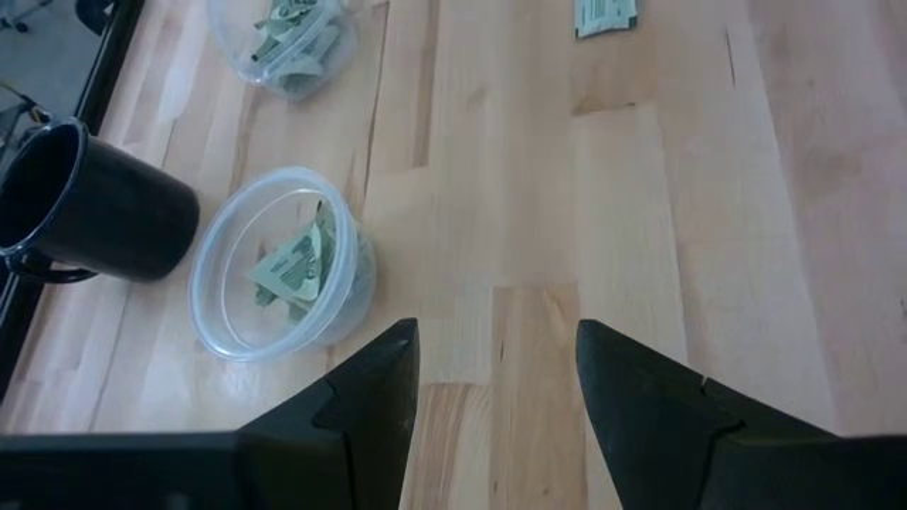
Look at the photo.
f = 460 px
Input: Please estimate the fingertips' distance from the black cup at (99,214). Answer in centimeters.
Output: 30.9 cm
